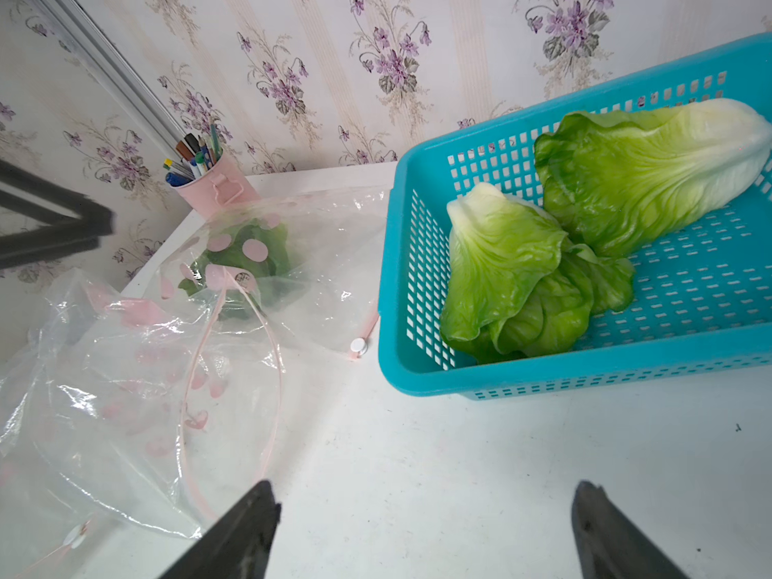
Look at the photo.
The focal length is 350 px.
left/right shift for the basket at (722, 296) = Right by 24.3 cm.
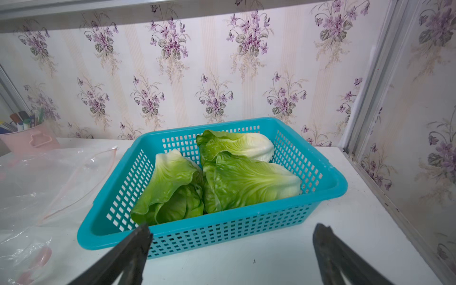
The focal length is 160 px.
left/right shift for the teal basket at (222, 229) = Left by 1.2 cm.
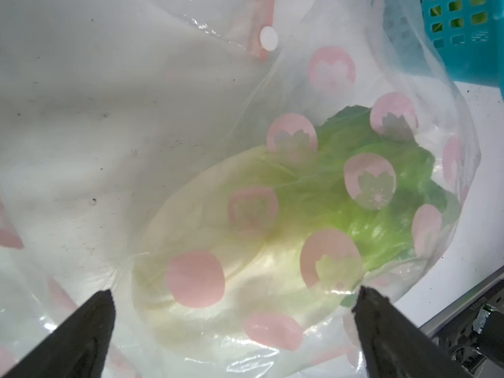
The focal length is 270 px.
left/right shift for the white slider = Right by 2.3 cm.
